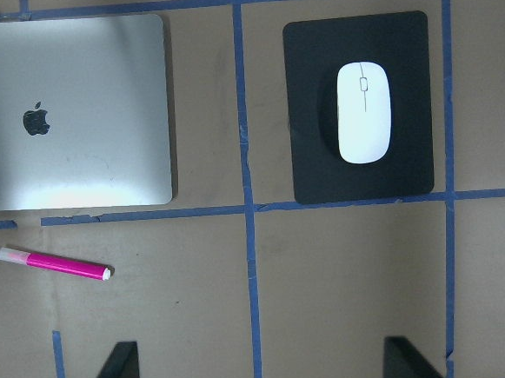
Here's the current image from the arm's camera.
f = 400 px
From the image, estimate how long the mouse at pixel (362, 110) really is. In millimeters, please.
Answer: Around 113 millimeters
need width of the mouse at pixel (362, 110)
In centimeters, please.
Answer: Around 5.9 centimeters
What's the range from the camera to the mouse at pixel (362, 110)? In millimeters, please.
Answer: Around 446 millimeters
